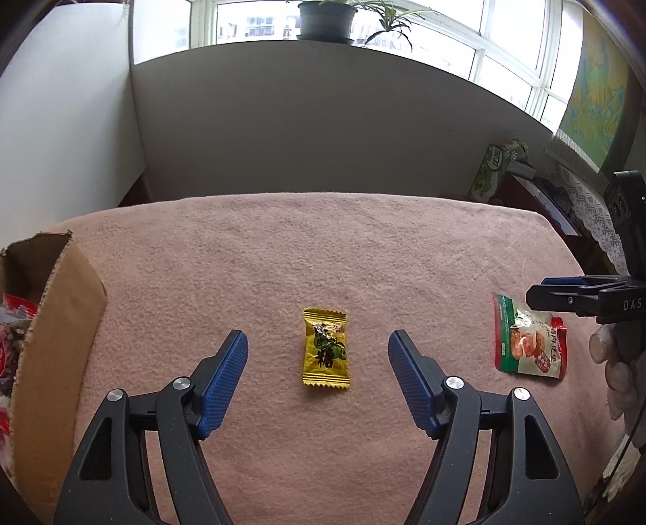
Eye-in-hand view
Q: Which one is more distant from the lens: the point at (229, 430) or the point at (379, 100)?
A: The point at (379, 100)
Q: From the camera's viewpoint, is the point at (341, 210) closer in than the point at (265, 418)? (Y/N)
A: N
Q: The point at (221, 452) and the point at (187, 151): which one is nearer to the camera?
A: The point at (221, 452)
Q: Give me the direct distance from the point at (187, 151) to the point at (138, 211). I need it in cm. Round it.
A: 45 cm
